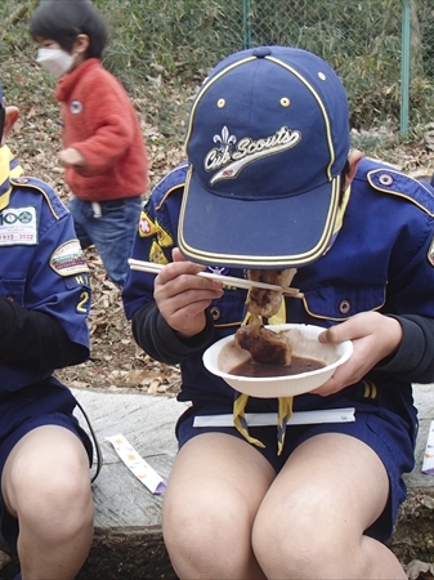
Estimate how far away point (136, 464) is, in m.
2.512
